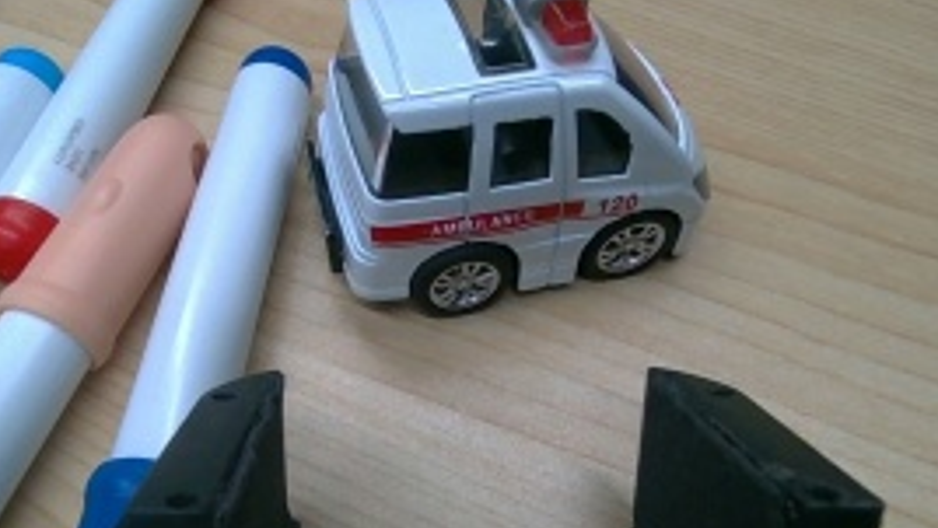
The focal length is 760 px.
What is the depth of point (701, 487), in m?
0.08
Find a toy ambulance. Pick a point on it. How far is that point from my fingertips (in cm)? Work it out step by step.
Where the fingertips would meet: pixel (458, 418), depth ≈ 11.2 cm
Toy ambulance: pixel (509, 173), depth ≈ 10.9 cm
Forward = object depth - fingertip depth = 10.9 - 11.2 = -0.3 cm
Right of the fingertips ≈ 0.7 cm
Down from the fingertips ≈ -3.5 cm
Distance = √(forward² + right² + down²) = √((-0.3)² + 0.7² + (-3.5)²) = 3.6 cm
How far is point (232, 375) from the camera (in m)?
0.11
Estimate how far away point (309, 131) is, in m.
0.15
